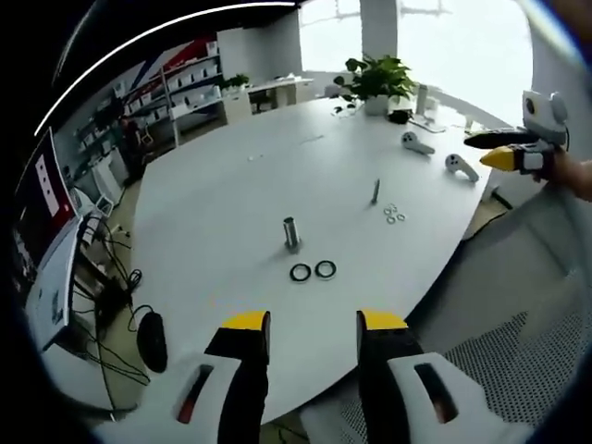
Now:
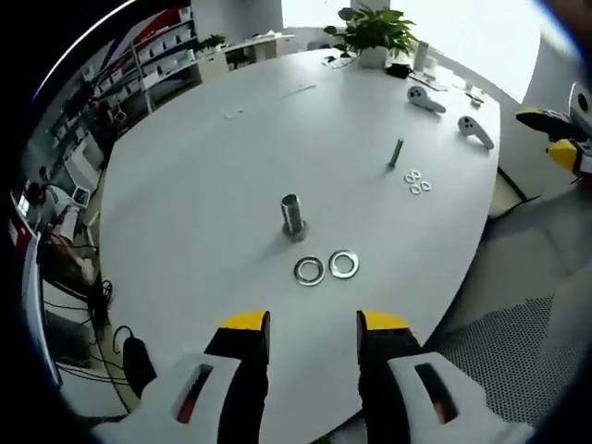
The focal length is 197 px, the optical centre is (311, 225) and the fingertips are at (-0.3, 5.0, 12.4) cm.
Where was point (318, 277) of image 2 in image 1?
[307, 277]
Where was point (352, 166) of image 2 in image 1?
[343, 202]
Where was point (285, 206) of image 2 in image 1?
[286, 225]
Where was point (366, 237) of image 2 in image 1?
[346, 252]
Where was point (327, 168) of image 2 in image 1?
[323, 203]
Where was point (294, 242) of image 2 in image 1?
[292, 253]
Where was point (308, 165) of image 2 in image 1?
[309, 200]
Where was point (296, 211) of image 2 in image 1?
[293, 229]
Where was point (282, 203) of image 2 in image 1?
[284, 223]
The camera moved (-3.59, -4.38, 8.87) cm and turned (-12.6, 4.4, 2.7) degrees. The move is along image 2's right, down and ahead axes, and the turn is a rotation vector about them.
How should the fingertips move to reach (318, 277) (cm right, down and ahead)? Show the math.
Match in image 1: (307, 277)
Lens distortion: small
Corrected for the turn = (307, 277) rotated by (12.6, -4.4, -2.7) degrees = (294, 233)
Disparity in y = 233 - 277 = -44 px
Pixels from centre = 233 - 225 = 8 px
Depth = (focal length * move down - pixels from centre * move ahead) / disparity = (197 * (-4.38) - 8 * 8.87) / (-44) = (-862.86 - 70.96) / (-44) = -933.82 / (-44) = 21.2 cm
Right of the camera ~ 0.8 cm
Down from the camera ~ 5.8 cm
From the fingertips = (right, down, depth) - fingertips = (0.8, 5.8, 21.2) - (-0.3, 5.0, 12.4) = (1.1, 0.8, 8.8) cm
Between the fingers? no
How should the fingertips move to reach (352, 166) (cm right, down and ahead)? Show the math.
Match in image 1: (343, 202)
Lens distortion: too large to triangulate
Estimated depth ~ 30.3 cm
Right of the camera ~ 6.6 cm
Down from the camera ~ -9.4 cm
From the fingertips = (right, down, depth) - fingertips = (6.6, -9.4, 30.3) - (-0.3, 5.0, 12.4) = (6.9, -14.4, 17.9) cm
Between the fingers? no
